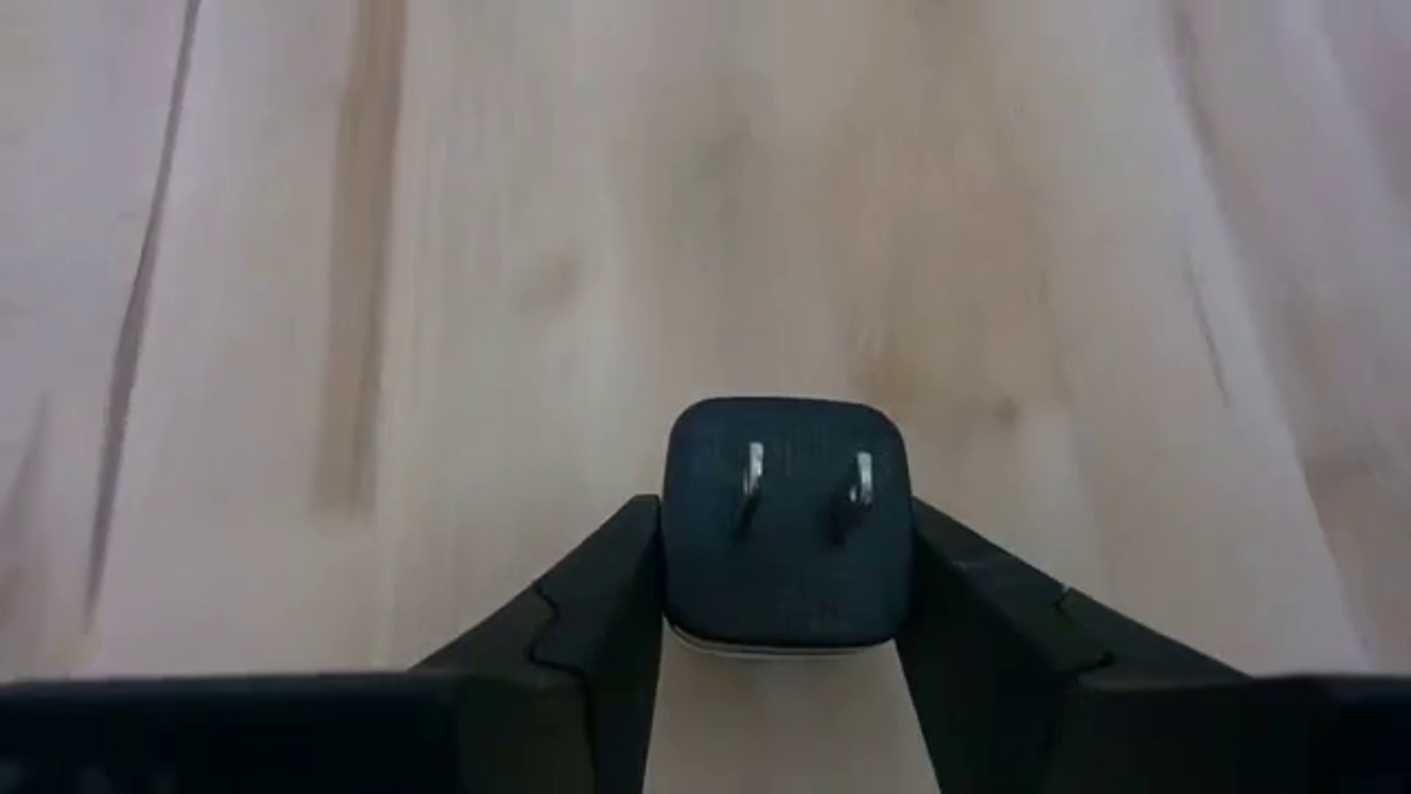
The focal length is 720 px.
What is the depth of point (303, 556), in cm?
12.0
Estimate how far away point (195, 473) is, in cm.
12.3
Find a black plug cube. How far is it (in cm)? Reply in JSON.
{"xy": [785, 492], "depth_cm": 8.8}
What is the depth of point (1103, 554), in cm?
13.0
